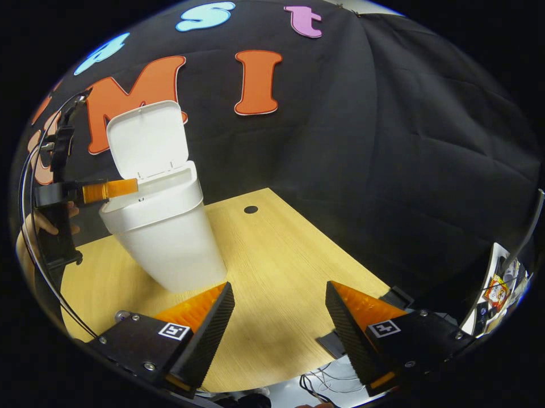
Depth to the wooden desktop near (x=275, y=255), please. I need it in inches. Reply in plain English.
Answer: From the viewpoint of this photo, the wooden desktop near (x=275, y=255) is 19.0 inches away.
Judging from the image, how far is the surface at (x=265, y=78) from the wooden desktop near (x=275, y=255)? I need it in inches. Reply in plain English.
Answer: The real-world distance between the surface at (x=265, y=78) and the wooden desktop near (x=275, y=255) is approximately 25.3 inches.
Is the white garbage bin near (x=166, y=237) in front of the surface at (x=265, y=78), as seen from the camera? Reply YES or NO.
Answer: YES.
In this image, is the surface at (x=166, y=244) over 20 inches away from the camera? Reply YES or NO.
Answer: NO.
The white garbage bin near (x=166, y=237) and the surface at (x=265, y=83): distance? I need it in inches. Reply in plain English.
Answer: The white garbage bin near (x=166, y=237) and the surface at (x=265, y=83) are 23.3 inches apart.
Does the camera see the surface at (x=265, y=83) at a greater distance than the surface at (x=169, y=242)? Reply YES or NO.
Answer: YES.
